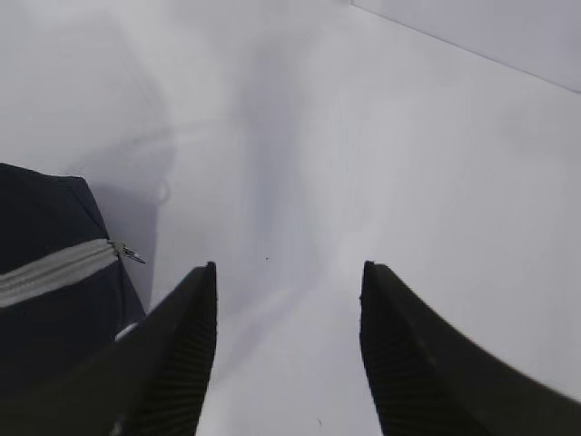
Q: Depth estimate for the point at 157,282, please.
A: 38.0 centimetres
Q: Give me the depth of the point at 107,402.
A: 6.3 centimetres
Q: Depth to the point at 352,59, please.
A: 45.6 centimetres
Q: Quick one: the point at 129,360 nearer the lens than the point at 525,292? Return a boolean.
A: True
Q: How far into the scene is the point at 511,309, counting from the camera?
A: 43.3 centimetres
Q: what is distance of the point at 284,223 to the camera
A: 41.0 centimetres
